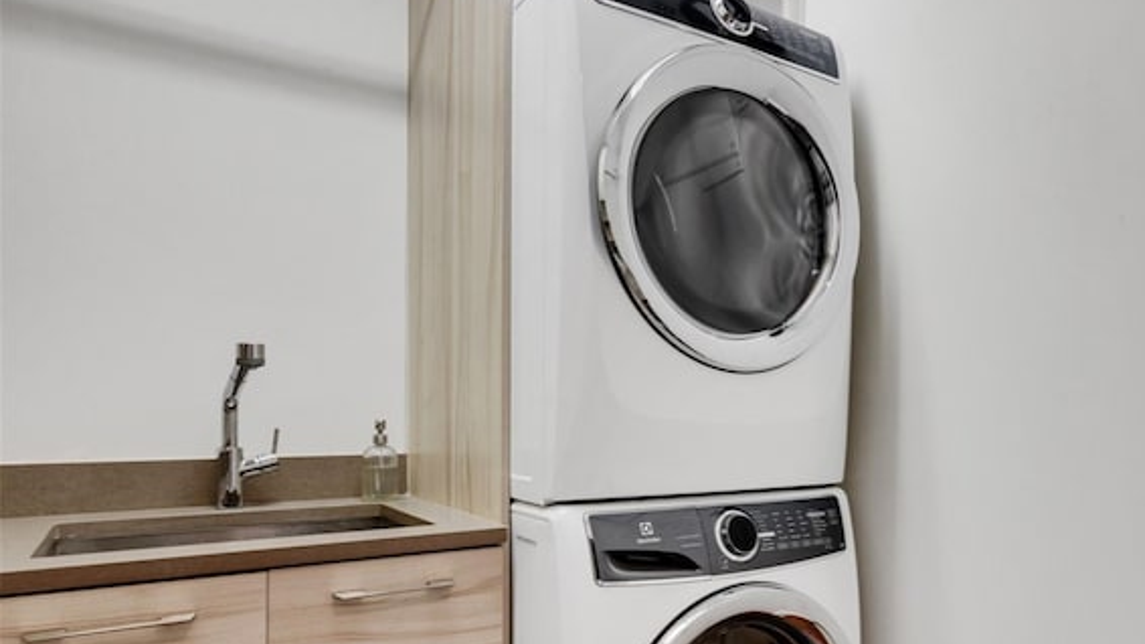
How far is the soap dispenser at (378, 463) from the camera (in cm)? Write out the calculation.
Opposite edges: (380, 418), (380, 499)
Actual span ≈ 18.7 cm
Span in pixels = 499 - 418 = 81 px
Focal length ≈ 790 px
Depth = focal length · actual span / span in pixels = 790 · 18.7 / 81 = 182.4 cm
